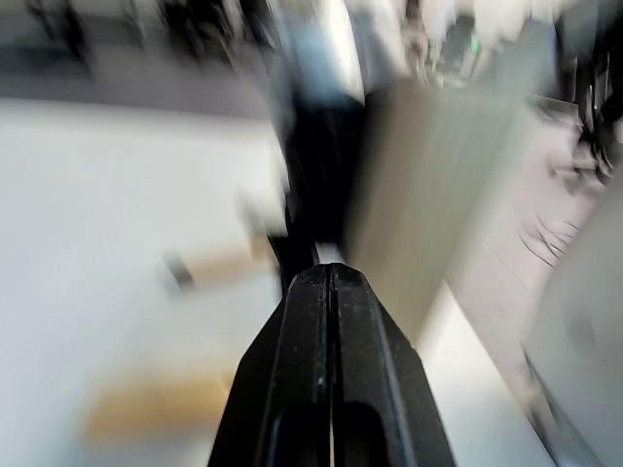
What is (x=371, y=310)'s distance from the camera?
0.219ft

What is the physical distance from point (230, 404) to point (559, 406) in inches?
10.72

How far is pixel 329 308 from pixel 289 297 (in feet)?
0.033

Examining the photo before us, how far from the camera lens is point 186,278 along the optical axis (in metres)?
0.305

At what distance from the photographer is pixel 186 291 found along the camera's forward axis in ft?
0.966

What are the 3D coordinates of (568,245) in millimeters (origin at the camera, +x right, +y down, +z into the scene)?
(191, -5, 228)

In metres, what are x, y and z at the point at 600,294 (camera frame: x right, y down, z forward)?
(0.181, 0.027, 0.190)

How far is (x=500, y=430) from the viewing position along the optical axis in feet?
0.820

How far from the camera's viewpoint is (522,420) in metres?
0.259

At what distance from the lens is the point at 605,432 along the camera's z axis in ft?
0.621

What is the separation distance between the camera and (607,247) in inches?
7.36

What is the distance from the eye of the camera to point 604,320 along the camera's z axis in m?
0.188

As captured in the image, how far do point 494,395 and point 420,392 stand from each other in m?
0.277

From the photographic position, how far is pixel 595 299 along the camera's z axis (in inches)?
7.62

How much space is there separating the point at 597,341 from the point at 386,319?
214 mm

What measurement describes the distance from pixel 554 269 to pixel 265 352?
264 millimetres

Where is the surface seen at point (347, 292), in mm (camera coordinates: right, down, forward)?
(7, 10, 72)
